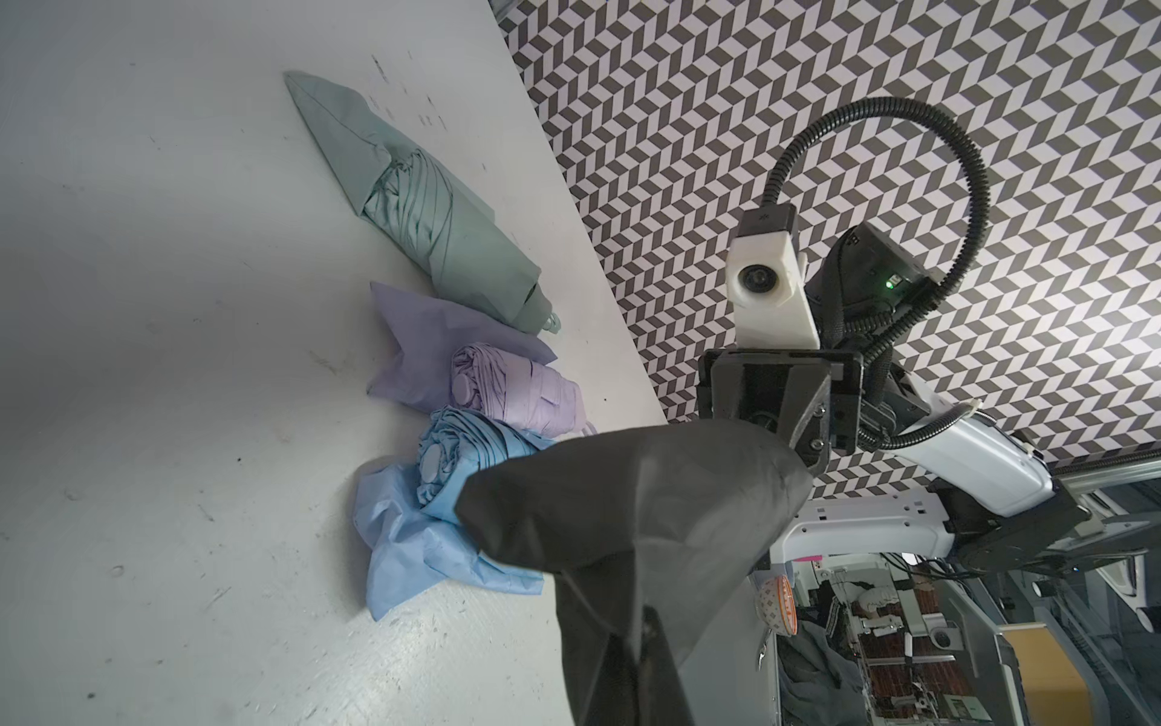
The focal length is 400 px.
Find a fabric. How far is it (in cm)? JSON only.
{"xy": [401, 190], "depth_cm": 28.4}
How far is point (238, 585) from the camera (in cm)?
18.3
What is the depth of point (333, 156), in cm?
27.3
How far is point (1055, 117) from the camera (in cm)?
49.4
